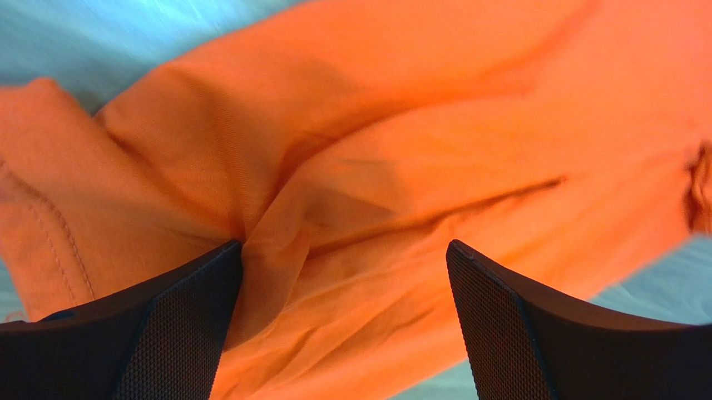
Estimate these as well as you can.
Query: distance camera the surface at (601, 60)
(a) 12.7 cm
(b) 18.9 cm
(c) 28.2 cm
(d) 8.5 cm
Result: (b) 18.9 cm
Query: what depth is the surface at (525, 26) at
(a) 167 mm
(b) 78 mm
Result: (a) 167 mm
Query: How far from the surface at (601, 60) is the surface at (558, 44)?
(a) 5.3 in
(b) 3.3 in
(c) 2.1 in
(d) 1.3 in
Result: (d) 1.3 in
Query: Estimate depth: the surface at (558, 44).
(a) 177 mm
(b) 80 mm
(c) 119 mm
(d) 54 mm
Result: (a) 177 mm
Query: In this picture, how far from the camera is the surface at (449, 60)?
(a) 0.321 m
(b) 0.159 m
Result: (b) 0.159 m
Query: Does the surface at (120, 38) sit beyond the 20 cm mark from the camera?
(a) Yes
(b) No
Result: (b) No
